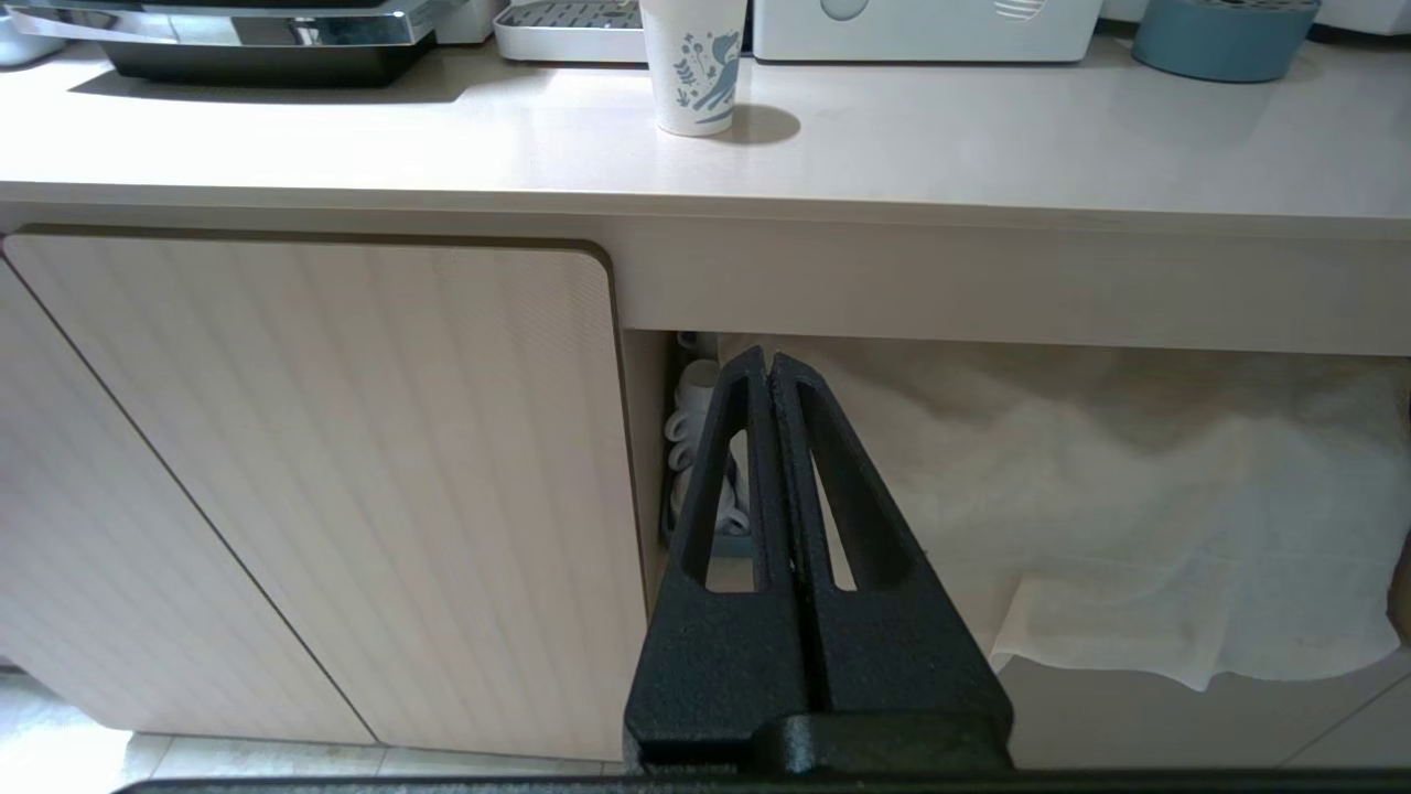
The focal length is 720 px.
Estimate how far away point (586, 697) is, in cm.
86.4
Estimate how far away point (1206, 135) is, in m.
0.498
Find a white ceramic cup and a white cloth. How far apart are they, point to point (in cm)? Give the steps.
White ceramic cup: at (698, 95), depth ≈ 46.7 cm
White cloth: at (1153, 494), depth ≈ 70.5 cm
Offset in the image plane ≈ 53.2 cm
Depth offset = 70.5 − 46.7 = 23.8 cm
Total distance = √(offset in the image plane² + depth offset²) = √(53.2² + 23.8²) = 58.3 cm
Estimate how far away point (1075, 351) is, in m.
0.742
